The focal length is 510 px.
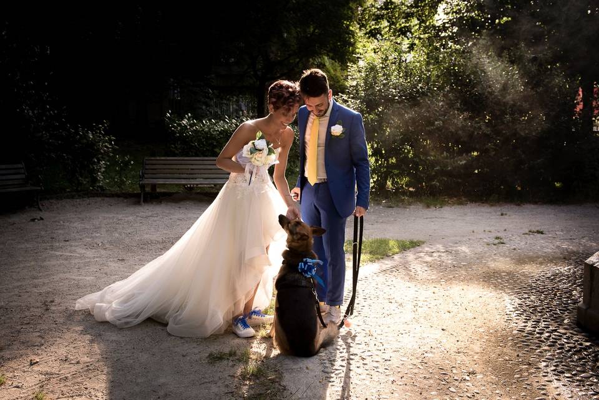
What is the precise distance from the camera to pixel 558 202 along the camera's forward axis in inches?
462

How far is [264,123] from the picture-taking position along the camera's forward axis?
447 cm

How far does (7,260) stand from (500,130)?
10.2m

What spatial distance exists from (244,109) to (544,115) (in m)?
15.3

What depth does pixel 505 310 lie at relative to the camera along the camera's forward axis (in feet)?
16.9

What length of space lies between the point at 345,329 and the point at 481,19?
12.8 meters

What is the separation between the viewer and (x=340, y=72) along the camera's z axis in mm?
23891

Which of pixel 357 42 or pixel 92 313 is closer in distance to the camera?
pixel 92 313

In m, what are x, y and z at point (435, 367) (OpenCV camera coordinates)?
(1.06, 1.30, 3.96)

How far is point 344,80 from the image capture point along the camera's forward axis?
77.9ft

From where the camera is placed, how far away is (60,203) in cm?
1120

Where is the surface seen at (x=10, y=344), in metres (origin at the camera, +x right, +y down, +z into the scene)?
(-2.44, 1.22, 4.30)

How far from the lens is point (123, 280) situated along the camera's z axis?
5.61 meters

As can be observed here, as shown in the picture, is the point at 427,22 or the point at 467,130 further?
the point at 427,22

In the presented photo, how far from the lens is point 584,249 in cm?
761

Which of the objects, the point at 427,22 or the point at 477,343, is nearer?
the point at 477,343

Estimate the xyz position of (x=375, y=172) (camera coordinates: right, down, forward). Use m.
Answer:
(1.84, -0.66, 12.36)

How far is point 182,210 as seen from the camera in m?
10.6

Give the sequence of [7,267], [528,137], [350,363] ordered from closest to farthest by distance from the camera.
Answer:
1. [350,363]
2. [7,267]
3. [528,137]

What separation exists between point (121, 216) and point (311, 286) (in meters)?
7.07

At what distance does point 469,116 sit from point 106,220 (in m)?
8.33

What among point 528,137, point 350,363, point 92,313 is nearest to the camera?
point 350,363

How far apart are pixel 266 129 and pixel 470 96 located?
29.2ft
